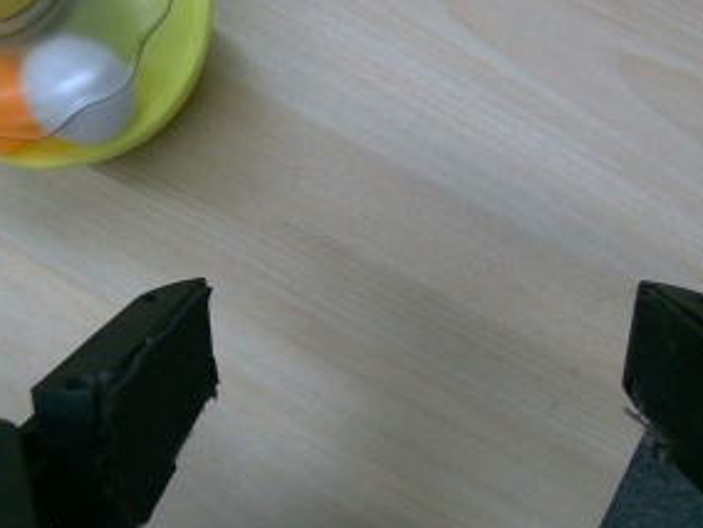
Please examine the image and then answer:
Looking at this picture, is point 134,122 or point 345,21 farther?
point 345,21

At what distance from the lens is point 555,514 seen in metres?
0.157

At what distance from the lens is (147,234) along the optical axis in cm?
17.5

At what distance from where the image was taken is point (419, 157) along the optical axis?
0.173 meters

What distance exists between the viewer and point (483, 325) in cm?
16.5

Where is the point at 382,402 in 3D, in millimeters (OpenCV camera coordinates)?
(10, 43, 164)

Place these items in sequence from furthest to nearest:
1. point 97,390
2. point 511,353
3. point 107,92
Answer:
point 511,353
point 107,92
point 97,390

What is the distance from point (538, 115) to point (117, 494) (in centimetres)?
15.7

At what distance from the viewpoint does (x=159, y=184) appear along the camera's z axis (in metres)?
0.177

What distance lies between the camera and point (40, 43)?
0.124 m

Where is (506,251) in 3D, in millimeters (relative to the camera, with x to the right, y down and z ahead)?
(49, -4, 167)

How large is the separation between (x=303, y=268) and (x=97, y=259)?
0.067m

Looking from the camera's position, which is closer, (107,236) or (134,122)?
(134,122)

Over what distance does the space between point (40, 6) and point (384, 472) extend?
0.492ft

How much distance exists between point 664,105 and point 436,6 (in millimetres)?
81

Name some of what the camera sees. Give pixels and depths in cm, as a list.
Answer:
- toy [33, 73]: 12.3 cm

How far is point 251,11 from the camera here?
18.3cm

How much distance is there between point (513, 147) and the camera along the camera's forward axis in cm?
17.1
